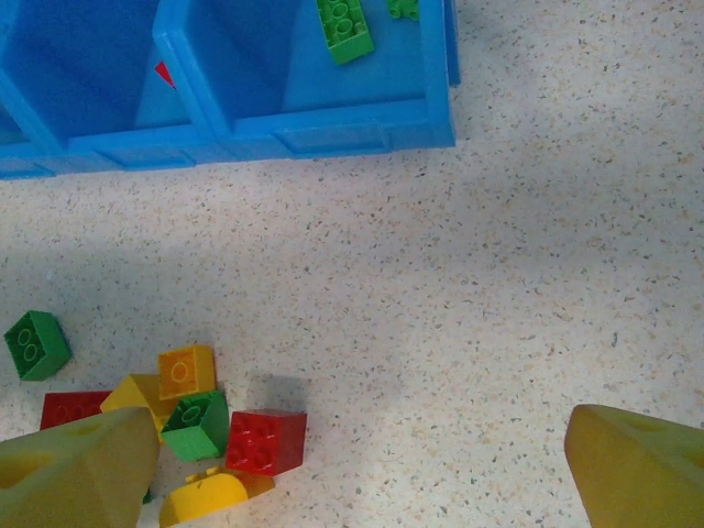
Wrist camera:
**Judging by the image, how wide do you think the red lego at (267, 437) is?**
0.044m

